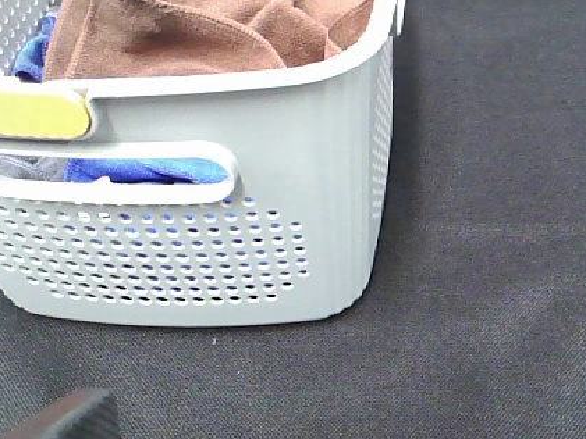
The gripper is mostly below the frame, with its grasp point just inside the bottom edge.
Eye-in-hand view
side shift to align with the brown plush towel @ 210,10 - left 12.0 cm
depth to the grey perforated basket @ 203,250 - 36.0 cm
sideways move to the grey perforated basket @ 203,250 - left 9.6 cm
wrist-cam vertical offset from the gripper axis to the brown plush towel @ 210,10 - up 6.2 cm
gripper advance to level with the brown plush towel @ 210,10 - 40.6 cm
